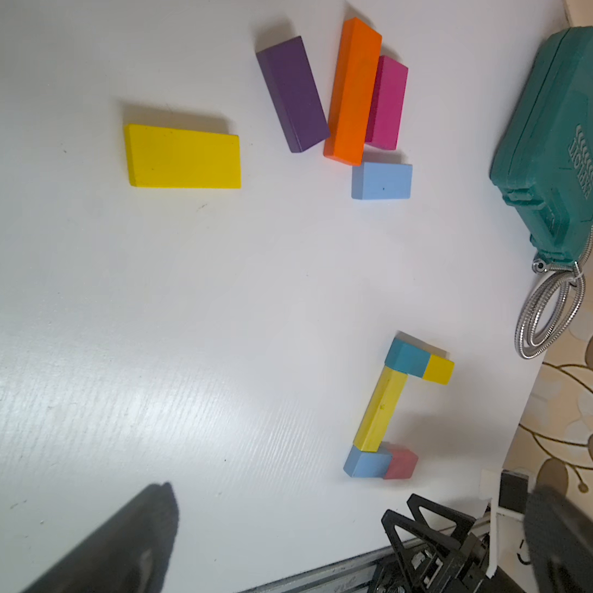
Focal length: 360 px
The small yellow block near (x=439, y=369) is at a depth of 44 cm.
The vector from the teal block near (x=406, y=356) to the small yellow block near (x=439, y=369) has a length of 7 cm.
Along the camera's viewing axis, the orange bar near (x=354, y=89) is 27 cm out.
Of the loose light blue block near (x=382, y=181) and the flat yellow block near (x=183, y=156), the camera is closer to the flat yellow block.
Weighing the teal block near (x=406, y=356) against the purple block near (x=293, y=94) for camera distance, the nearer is the purple block.
